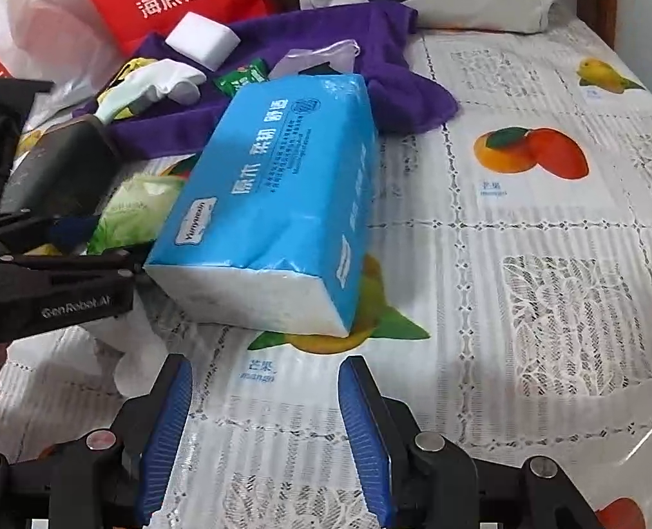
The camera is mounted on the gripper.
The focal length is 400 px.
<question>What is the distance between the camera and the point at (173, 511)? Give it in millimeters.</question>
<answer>around 150 mm</answer>
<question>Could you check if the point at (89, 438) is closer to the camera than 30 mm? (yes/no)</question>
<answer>no</answer>
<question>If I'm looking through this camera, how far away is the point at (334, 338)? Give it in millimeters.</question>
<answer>around 192 mm</answer>
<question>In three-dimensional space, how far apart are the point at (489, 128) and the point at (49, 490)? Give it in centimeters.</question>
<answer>around 30.5 cm</answer>
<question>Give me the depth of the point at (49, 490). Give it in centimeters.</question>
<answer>around 5.6 cm</answer>
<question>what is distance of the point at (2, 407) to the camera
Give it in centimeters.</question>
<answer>around 19.6 cm</answer>
